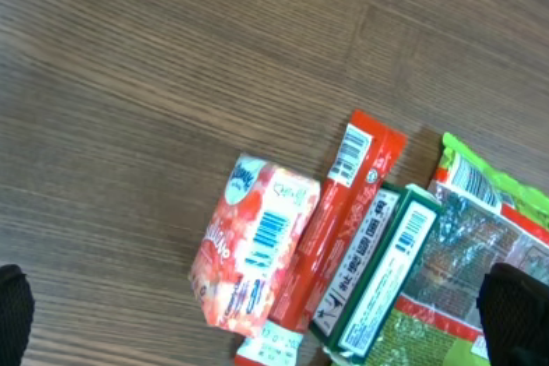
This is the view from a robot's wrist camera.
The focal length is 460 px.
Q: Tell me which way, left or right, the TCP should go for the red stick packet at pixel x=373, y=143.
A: Right, no doubt.
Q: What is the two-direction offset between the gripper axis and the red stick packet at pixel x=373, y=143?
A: The in-plane displacement from the gripper axis to the red stick packet at pixel x=373, y=143 amounts to 0.065 m right and 0.046 m down.
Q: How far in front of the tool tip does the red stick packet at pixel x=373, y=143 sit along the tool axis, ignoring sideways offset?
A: The red stick packet at pixel x=373, y=143 is 0.154 m ahead.
